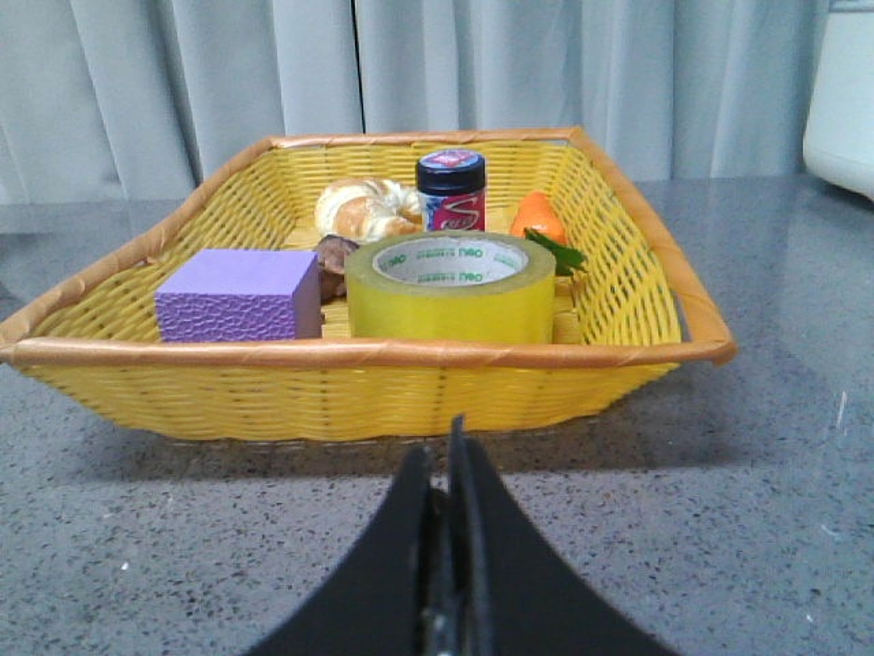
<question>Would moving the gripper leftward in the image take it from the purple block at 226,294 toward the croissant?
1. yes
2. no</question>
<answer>2.</answer>
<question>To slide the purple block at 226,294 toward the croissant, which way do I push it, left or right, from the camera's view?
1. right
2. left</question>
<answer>1.</answer>
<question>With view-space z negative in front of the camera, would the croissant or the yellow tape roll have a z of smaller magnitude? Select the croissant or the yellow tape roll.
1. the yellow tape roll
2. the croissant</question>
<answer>1.</answer>
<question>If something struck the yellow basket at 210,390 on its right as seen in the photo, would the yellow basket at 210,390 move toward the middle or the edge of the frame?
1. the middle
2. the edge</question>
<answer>2.</answer>
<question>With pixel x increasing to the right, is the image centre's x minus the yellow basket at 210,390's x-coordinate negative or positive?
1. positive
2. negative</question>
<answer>1.</answer>
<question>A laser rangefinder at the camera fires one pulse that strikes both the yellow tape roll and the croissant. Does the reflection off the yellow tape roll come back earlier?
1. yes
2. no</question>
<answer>1.</answer>
